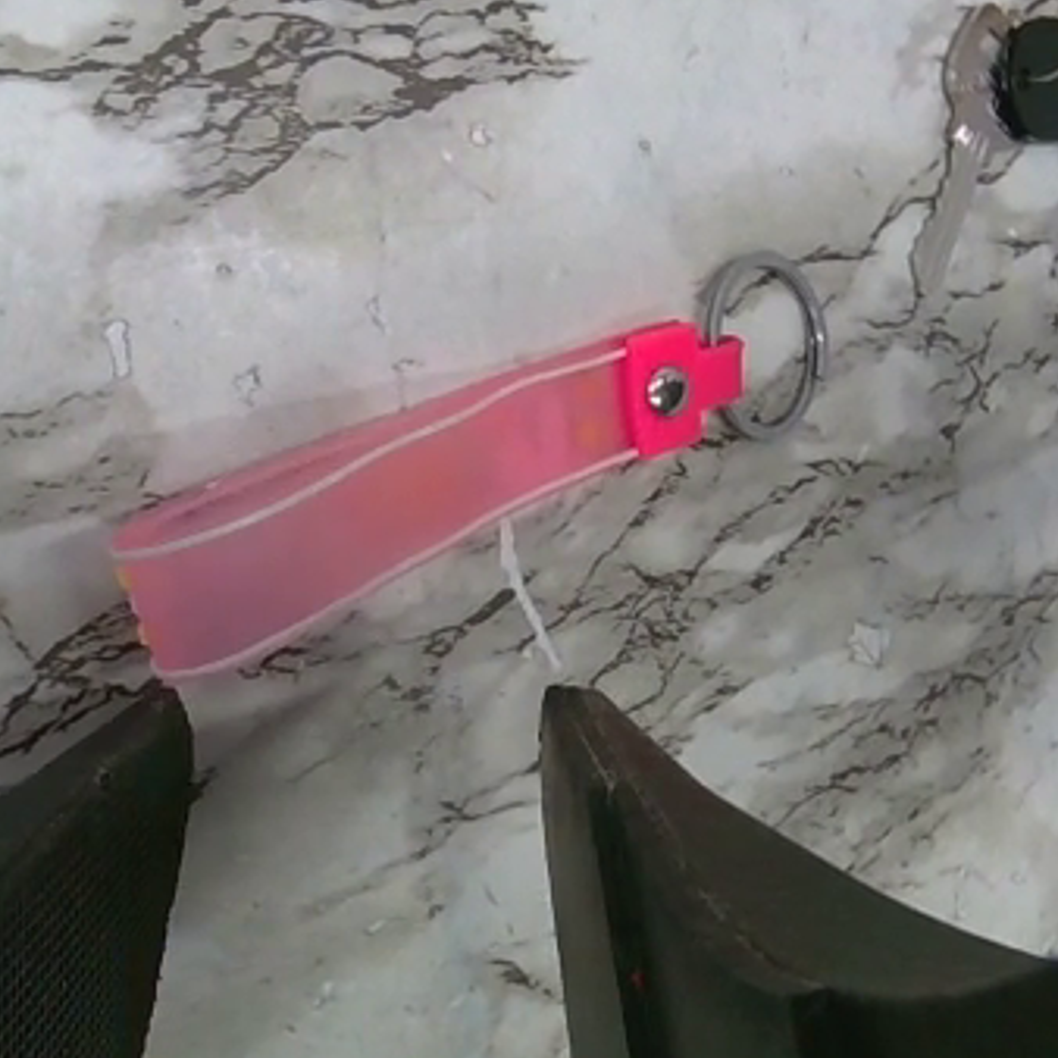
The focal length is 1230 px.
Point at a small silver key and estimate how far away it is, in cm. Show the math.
Position in the image: (981, 133)
Edge pixels: (953, 252), (993, 8)
Apparent size = sqrt((993 - 953)^2 + (252 - 8)^2) = 247 px
Physical size ≈ 4.5 cm
Depth = focal length * physical size / apparent size = 1230 * 4.5 / 247 = 22.4 cm
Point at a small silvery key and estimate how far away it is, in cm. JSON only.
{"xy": [1028, 79], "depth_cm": 22.3}
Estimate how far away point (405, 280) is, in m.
0.164
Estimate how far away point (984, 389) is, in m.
0.233
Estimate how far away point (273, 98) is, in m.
0.152
